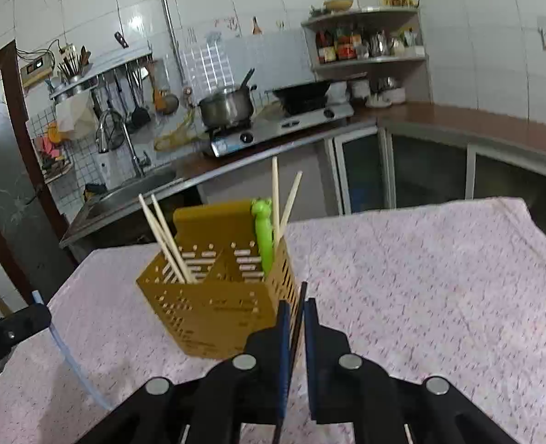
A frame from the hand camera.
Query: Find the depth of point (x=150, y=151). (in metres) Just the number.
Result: 1.399
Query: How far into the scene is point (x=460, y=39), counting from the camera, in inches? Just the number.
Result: 42.3
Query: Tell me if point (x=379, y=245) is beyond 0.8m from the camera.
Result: No.
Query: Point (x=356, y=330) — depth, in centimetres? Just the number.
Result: 30.7
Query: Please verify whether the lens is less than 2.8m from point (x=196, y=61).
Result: Yes.
